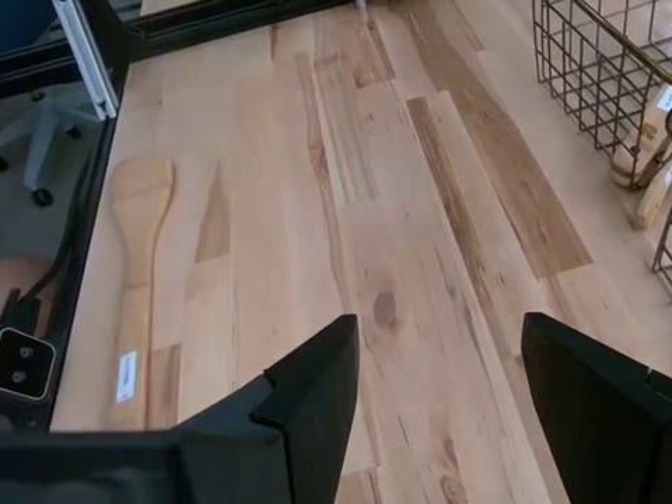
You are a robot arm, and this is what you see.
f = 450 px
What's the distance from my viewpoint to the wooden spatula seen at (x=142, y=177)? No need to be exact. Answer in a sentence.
The wooden spatula seen at (x=142, y=177) sits 440 mm from the camera.
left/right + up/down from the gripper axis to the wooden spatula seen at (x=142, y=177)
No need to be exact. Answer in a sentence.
Move the gripper 268 mm to the left and 30 mm down.
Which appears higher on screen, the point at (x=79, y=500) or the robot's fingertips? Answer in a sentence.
The robot's fingertips are higher in the frame.
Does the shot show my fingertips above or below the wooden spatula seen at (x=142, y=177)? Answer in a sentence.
In the shot, the fingertips are below the wooden spatula seen at (x=142, y=177).
